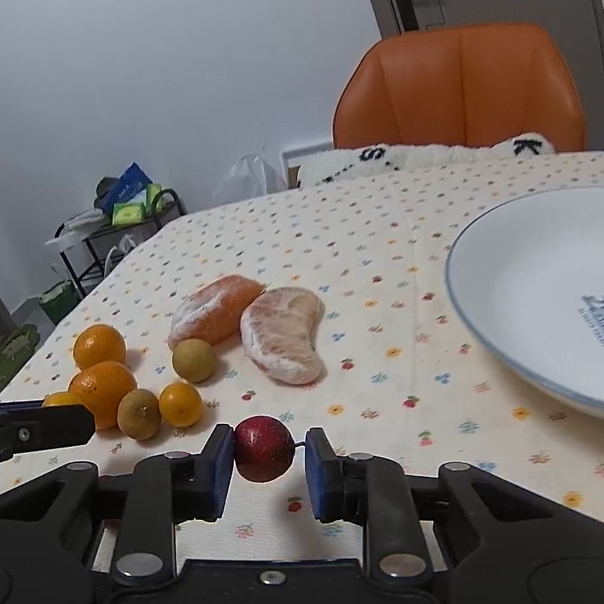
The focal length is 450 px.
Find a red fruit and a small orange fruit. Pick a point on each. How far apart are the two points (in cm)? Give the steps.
Red fruit: at (264, 448), depth ≈ 13.2 cm
Small orange fruit: at (181, 404), depth ≈ 23.2 cm
Difference across the image ≈ 4.6 cm
Depth difference = 23.2 − 13.2 = 10.0 cm
Total distance = √(difference across the image² + depth difference²) = √(4.6² + 10.0²) = 11.0 cm
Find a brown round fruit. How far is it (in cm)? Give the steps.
Pixel: (137, 415)
Edges: (138, 389), (138, 440)
Size in the image = 440 − 389 = 51 px
Actual size ≈ 2.8 cm
Depth = focal length × actual size ÷ size in the image = 450 × 2.8 ÷ 51 = 24.7 cm
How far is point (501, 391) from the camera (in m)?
0.191
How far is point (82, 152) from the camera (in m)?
1.904
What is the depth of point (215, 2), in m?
1.380
